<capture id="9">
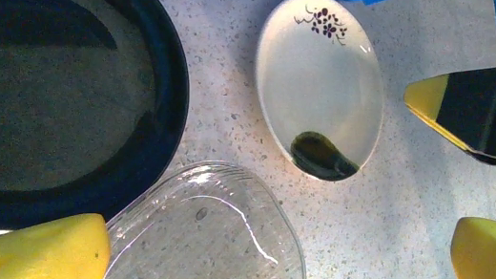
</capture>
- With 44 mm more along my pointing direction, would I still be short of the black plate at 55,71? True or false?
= true
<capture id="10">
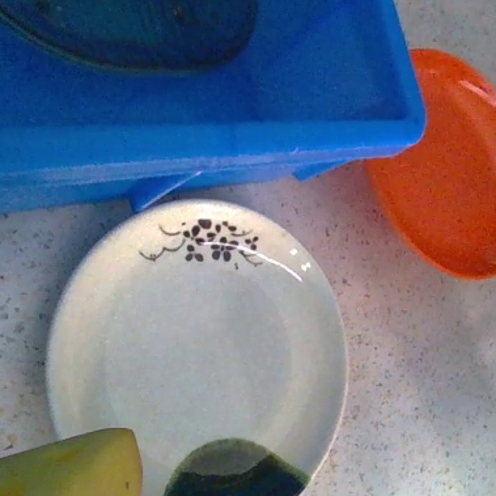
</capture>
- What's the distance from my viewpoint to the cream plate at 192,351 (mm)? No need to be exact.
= 243
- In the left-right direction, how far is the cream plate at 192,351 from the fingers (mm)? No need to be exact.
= left: 63
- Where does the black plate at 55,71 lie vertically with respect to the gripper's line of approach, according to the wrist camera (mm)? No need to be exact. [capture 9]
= up: 2
